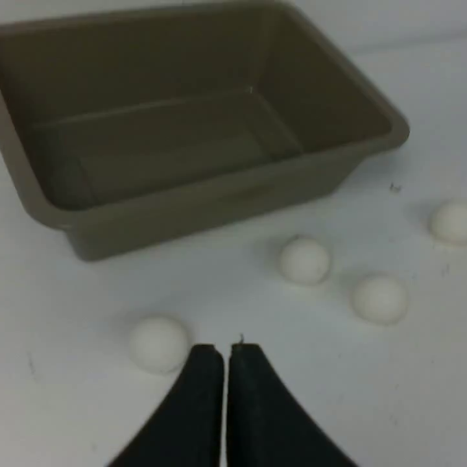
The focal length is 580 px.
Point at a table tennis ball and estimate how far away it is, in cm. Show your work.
Location: (158, 341)
Endpoints: (157, 373), (162, 316)
Apparent size = √((162 − 157)² + (373 − 316)²) = 57 px
True size ≈ 4.0 cm
Depth = focal length × true size / apparent size = 580 × 4.0 / 57 = 40.7 cm
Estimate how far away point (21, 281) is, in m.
0.440
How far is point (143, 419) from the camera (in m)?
0.387
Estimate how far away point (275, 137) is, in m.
0.605
